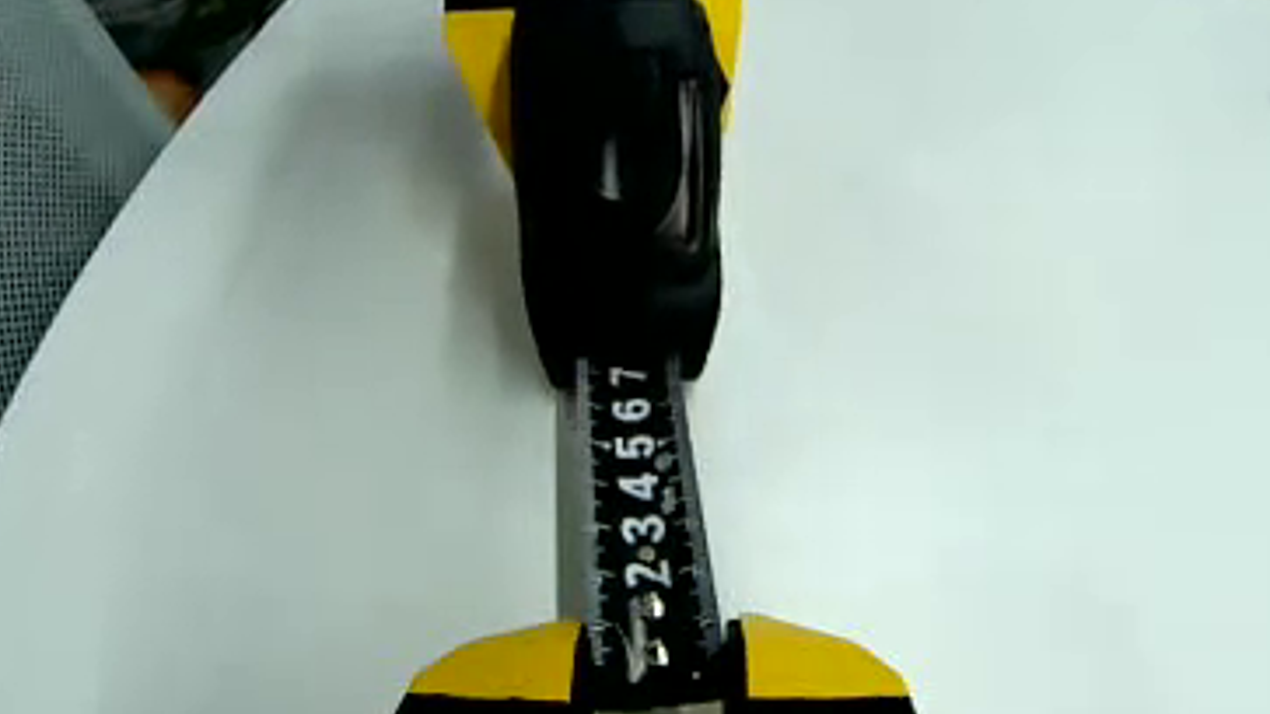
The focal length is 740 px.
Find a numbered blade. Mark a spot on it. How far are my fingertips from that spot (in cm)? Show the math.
Where the fingertips would meet: pixel (682, 589), depth ≈ 12.5 cm
Numbered blade: pixel (645, 603), depth ≈ 11.6 cm
Ahead = object depth − fingertip depth = 11.6 − 12.5 = -0.9 cm
Right of the fingertips ≈ -0.7 cm
Down from the fingertips ≈ -0.2 cm
Distance = √(ahead² + right² + down²) = √((-0.9)² + (-0.7)² + (-0.2)²) = 1.2 cm
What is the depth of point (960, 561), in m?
0.139
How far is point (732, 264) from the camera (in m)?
0.211
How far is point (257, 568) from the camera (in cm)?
13.1
